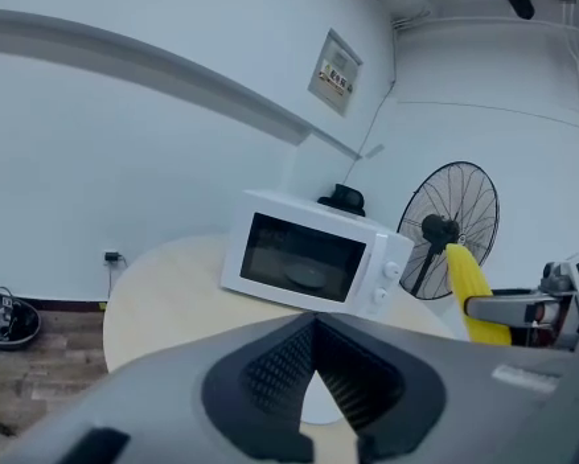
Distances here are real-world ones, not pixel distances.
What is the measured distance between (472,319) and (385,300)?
313mm

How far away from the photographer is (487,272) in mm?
1002

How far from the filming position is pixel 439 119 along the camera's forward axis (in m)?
1.268

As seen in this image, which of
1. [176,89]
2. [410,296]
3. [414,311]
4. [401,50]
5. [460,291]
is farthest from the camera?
[401,50]

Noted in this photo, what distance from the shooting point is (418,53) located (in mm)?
1326

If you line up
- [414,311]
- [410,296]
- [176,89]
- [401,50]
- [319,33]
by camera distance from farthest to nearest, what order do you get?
[401,50], [319,33], [176,89], [410,296], [414,311]

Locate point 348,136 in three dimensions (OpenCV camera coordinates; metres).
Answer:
(0.504, -0.831, 1.573)

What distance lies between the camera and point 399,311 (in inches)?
24.09

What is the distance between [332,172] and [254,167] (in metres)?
0.725

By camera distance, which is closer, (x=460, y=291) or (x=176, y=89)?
(x=460, y=291)

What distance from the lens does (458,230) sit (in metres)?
0.889

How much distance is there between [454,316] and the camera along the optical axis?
45.50 inches

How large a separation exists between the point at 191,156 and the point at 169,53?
0.553 meters

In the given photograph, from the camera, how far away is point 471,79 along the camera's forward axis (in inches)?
39.61

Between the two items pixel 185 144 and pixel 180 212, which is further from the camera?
pixel 180 212

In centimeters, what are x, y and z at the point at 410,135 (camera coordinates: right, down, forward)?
(107.4, -86.2, 147.4)

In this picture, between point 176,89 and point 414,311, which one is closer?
point 414,311

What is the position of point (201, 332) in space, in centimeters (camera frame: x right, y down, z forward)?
(-17.0, 19.3, 35.3)

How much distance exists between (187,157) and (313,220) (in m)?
0.968

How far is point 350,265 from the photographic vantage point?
466mm

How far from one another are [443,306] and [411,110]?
1729 millimetres

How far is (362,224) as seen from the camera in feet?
1.511

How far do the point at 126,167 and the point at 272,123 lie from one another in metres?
0.936
